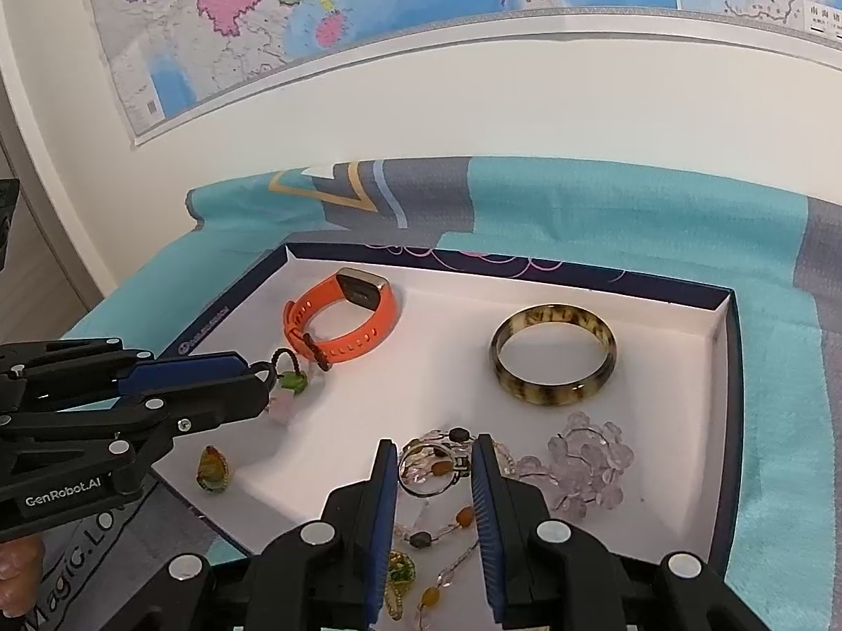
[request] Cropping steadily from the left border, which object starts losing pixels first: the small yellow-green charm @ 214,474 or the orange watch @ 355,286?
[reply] the small yellow-green charm
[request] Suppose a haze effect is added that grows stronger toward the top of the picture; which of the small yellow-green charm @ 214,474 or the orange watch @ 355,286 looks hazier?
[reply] the orange watch
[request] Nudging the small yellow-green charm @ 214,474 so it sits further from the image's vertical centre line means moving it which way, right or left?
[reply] left
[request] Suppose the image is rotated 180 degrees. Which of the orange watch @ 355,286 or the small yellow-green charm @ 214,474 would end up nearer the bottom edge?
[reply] the orange watch
